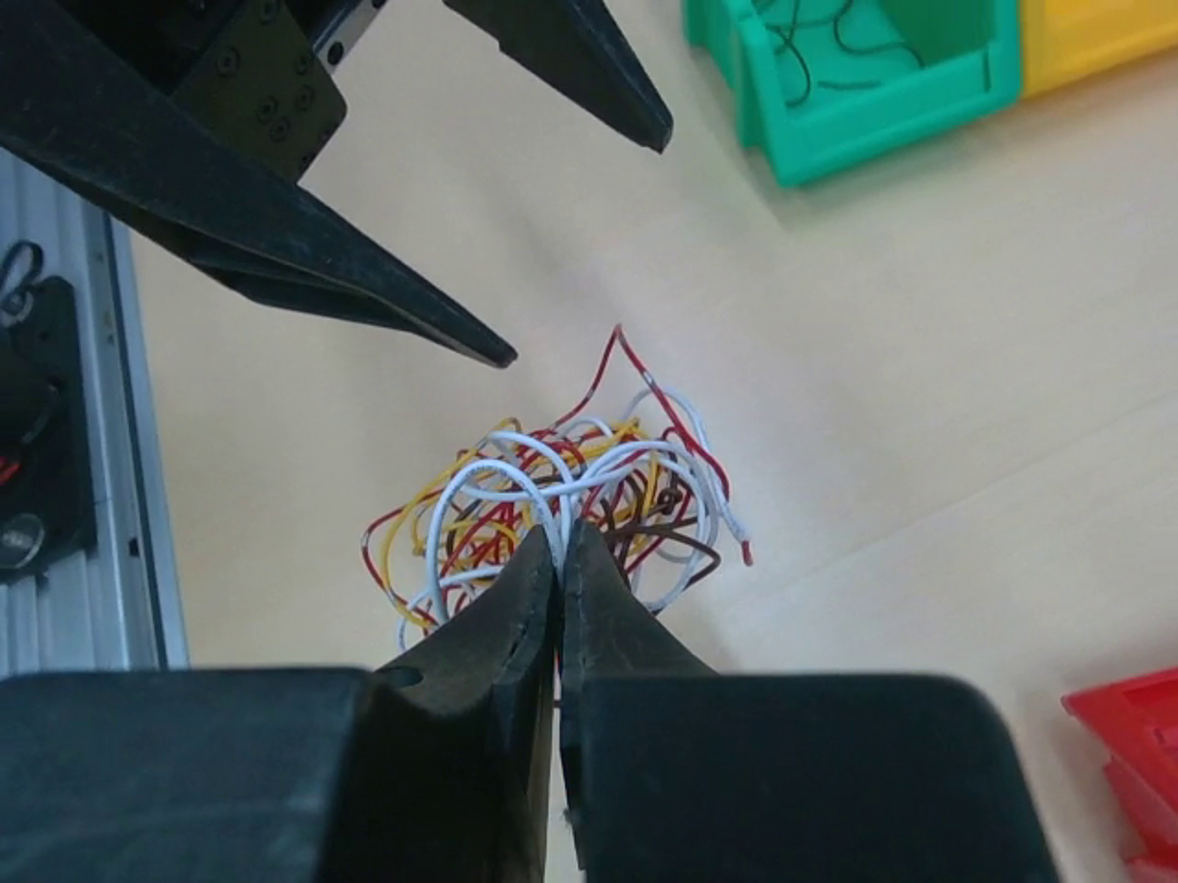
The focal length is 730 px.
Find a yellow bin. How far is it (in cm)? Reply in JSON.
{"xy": [1074, 37], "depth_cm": 32.6}
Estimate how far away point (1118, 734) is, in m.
0.217
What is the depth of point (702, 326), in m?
0.356
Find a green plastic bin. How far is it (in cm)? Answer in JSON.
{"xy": [836, 81], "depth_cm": 39.6}
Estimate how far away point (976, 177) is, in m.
0.356
